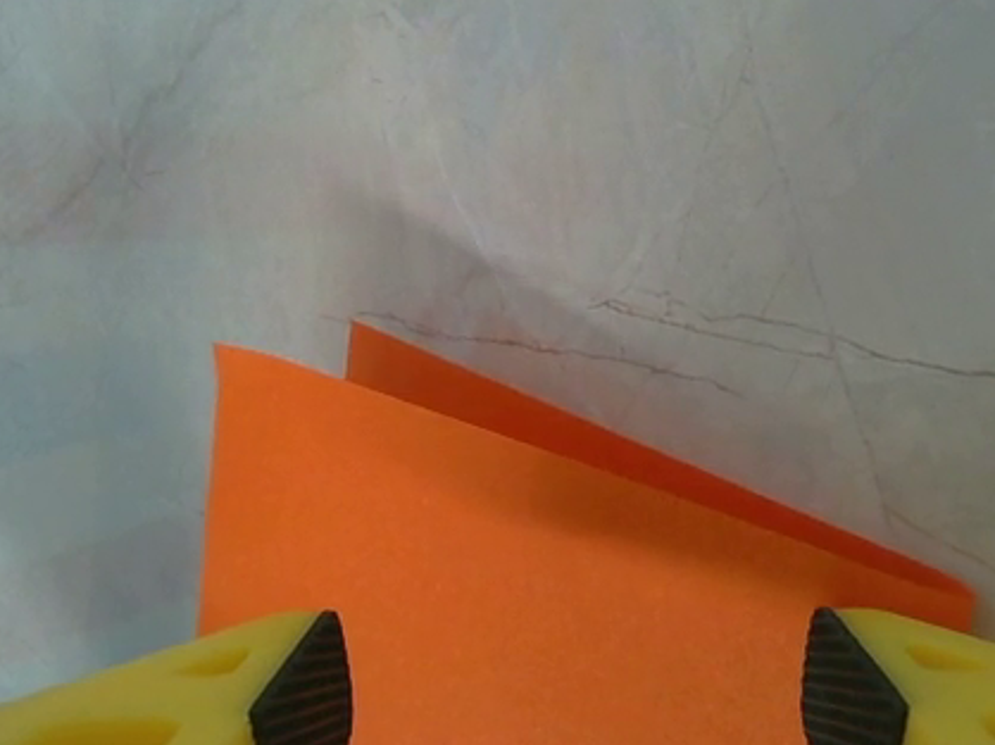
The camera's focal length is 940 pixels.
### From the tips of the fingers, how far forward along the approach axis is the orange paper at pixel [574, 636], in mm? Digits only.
21

